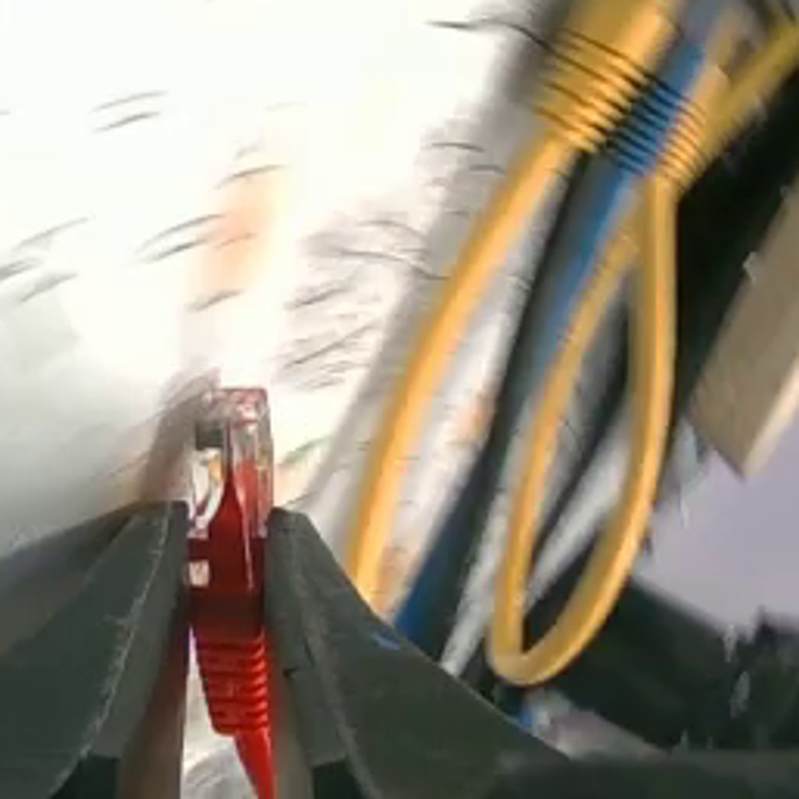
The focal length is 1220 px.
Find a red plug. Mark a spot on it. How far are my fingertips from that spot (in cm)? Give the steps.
Where the fingertips would meet: at (222, 535), depth ≈ 14.9 cm
Red plug: at (234, 430), depth ≈ 14.6 cm
Forward = object depth - fingertip depth = 14.6 - 14.9 = -0.3 cm
Right of the fingertips ≈ 0.2 cm
Down from the fingertips ≈ -1.3 cm
Distance = √(forward² + right² + down²) = √((-0.3)² + 0.2² + (-1.3)²) = 1.3 cm
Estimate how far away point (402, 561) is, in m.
0.261
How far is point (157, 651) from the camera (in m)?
0.102
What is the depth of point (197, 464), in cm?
14.7
